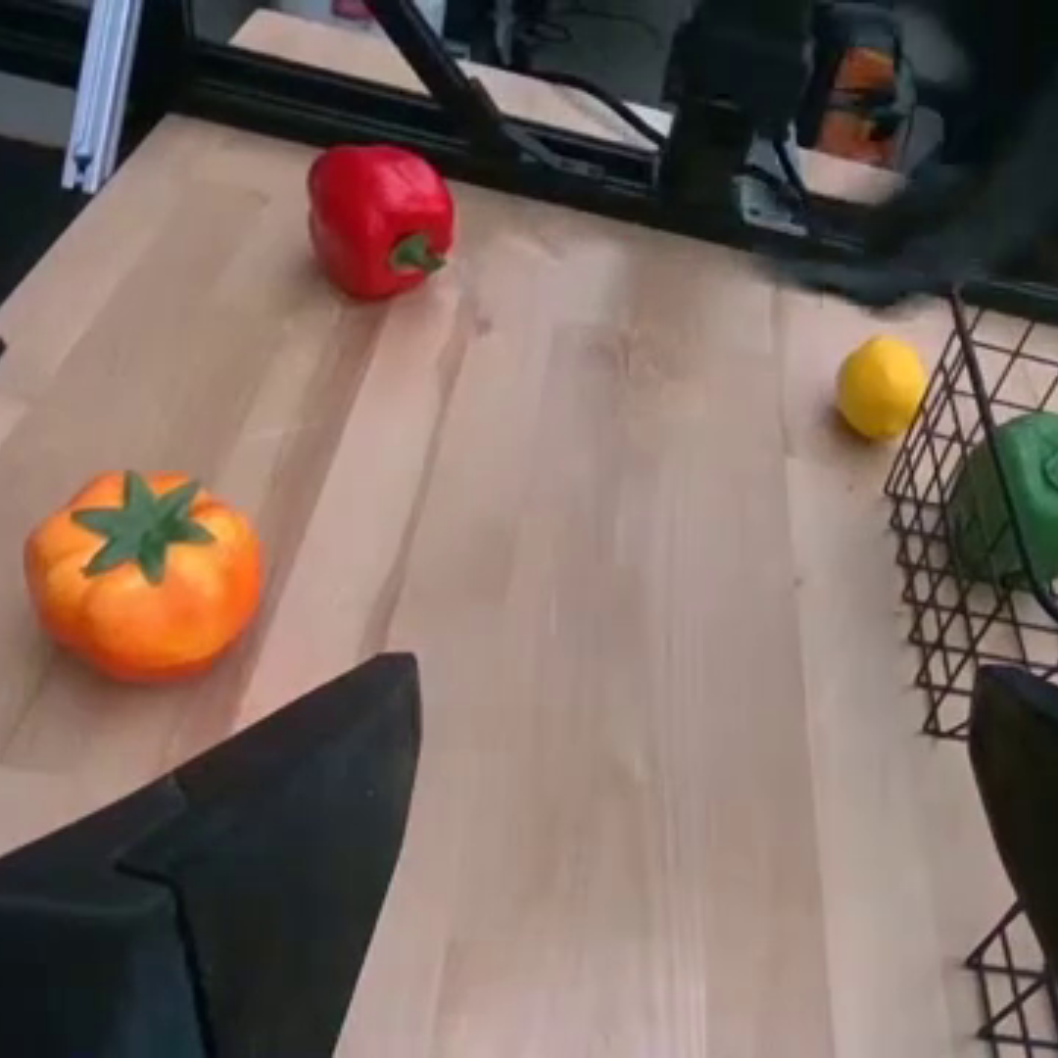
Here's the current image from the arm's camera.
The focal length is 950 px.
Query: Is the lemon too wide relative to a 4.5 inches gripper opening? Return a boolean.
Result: False
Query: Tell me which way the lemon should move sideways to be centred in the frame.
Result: Left
